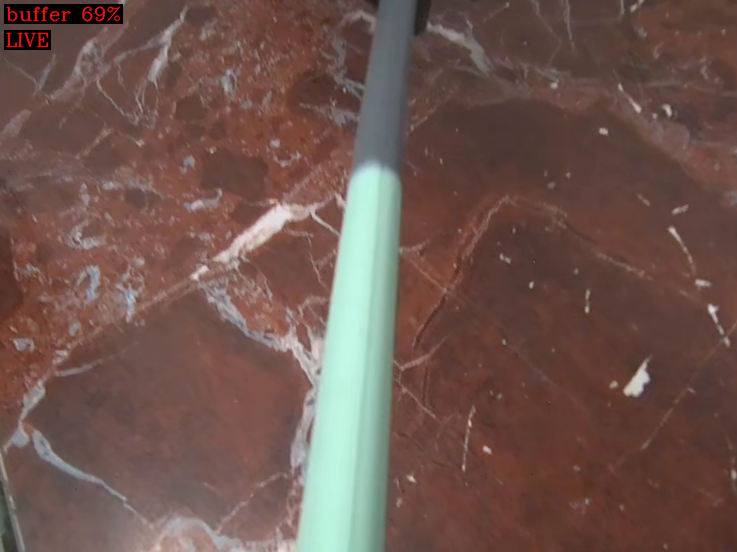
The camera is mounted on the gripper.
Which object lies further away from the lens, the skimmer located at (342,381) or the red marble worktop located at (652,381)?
the red marble worktop
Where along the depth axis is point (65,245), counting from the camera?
~24 centimetres
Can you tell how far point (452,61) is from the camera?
~26 centimetres
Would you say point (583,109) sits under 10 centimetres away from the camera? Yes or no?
no
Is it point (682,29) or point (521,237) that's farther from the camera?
point (682,29)
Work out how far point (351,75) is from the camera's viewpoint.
~26 centimetres
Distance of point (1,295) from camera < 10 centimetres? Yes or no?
no
